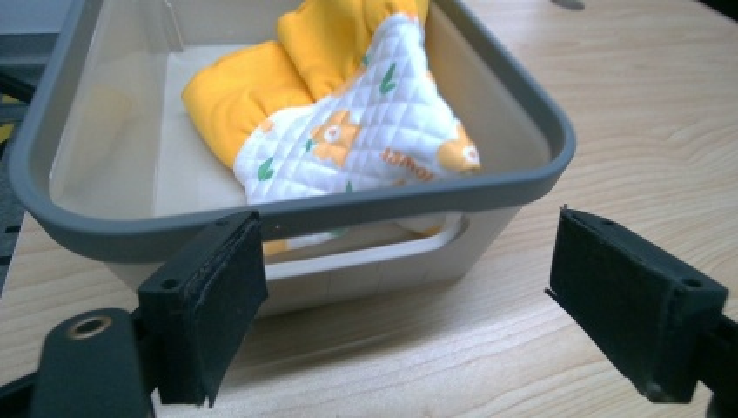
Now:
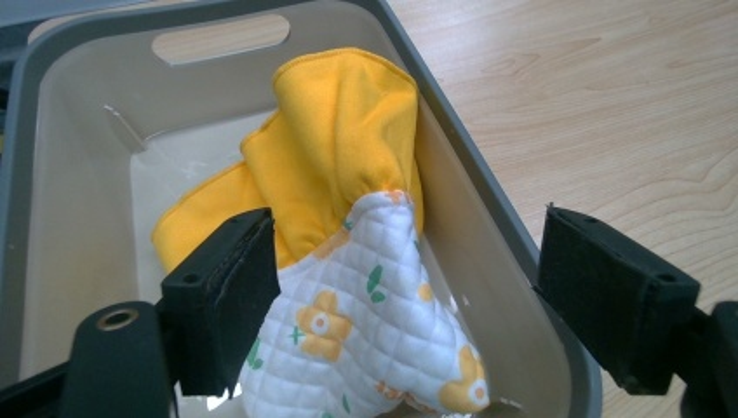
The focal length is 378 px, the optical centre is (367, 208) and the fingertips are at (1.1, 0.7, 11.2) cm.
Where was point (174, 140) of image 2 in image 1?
[210, 49]
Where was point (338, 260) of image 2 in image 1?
[354, 88]
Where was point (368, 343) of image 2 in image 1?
[376, 126]
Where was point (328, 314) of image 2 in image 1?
[340, 126]
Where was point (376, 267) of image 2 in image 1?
[390, 68]
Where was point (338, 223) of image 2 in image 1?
[357, 63]
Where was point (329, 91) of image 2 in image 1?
out of view
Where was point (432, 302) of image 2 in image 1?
[435, 85]
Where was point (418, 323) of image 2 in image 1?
[423, 94]
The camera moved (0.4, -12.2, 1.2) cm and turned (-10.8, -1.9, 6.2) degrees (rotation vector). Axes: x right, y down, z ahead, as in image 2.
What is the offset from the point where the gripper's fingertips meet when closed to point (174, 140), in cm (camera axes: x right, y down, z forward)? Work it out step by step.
Match in image 1: (210, 49)
Lens distortion: small
Corrected for the turn = (210, 49) rotated by (10.8, 1.9, -6.2) degrees = (188, -20)
Shift in y = -20 - 140 = -160 px
Pixels from centre = -20 - 208 = -228 px
Depth = (focal length · move down - pixels from centre · move ahead) / shift = (378 · (-12.2) - (-228) · 1.2) / (-160) = (-4611.6 - (-273.6)) / (-160) = -4338 / (-160) = 27.1 cm
Right of the camera = (x - centre x) · depth / focal length = (174 - 367) · 27.1 / 378 = -13.8 cm
Down from the camera = (y - centre y) · depth / focal length = (140 - 208) · 27.1 / 378 = -4.9 cm
Offset = (right, down, depth) - fingertips = (-13.8, -4.9, 27.1) - (1.1, 0.7, 11.2) = (-14.9, -5.6, 15.9) cm
If I closed now, would that point be between the fingertips? no
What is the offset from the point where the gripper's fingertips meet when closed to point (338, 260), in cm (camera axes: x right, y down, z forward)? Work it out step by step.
Match in image 1: (354, 88)
Lens distortion: small
Corrected for the turn = (354, 88) rotated by (10.8, 1.9, -6.2) degrees = (348, 6)
Shift in y = 6 - 260 = -254 px
Pixels from centre = 6 - 208 = -202 px
Depth = (focal length · move down - pixels from centre · move ahead) / shift = (378 · (-12.2) - (-202) · 1.2) / (-254) = (-4611.6 - (-242.4)) / (-254) = -4369.2 / (-254) = 17.2 cm
Right of the camera = (x - centre x) · depth / focal length = (338 - 367) · 17.2 / 378 = -1.3 cm
Down from the camera = (y - centre y) · depth / focal length = (260 - 208) · 17.2 / 378 = 2.4 cm
Offset = (right, down, depth) - fingertips = (-1.3, 2.4, 17.2) - (1.1, 0.7, 11.2) = (-2.4, 1.7, 6.0) cm
If I closed now, would that point be between the fingertips? no
